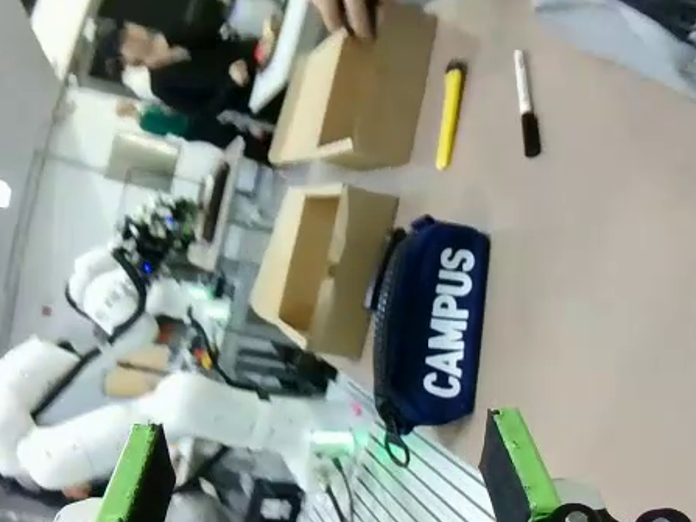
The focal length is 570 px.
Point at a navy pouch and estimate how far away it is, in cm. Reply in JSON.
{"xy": [427, 289], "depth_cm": 55.7}
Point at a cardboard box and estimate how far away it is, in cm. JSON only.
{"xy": [341, 211], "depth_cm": 77.8}
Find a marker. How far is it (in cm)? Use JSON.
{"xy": [455, 70], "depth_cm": 67.0}
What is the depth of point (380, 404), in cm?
53.8
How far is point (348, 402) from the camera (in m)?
1.108
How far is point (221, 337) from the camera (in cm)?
257.4
